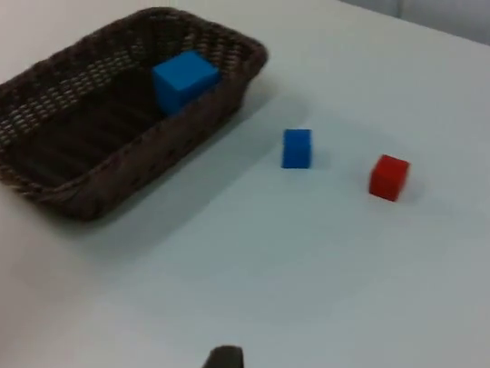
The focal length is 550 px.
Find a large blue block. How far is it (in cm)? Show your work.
Location: (185, 79)
Edges: (156, 97), (205, 60)
Size in pixels = √((205 − 156)² + (97 − 60)²) = 61 px
True size ≈ 6.7 cm
Depth = focal length × true size / size in pixels = 550 × 6.7 / 61 = 60.4 cm
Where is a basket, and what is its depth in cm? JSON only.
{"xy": [86, 193], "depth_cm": 46.5}
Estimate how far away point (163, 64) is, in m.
0.58
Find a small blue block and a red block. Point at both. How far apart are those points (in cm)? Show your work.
Small blue block: pixel (295, 148), depth ≈ 54.8 cm
Red block: pixel (389, 176), depth ≈ 51.5 cm
Offset in the image plane ≈ 9.2 cm
Depth offset = 54.8 − 51.5 = 3.3 cm
Distance = √(offset in the image plane² + depth offset²) = √(9.2² + 3.3²) = 9.8 cm
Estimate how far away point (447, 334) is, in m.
0.43
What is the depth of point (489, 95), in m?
0.64
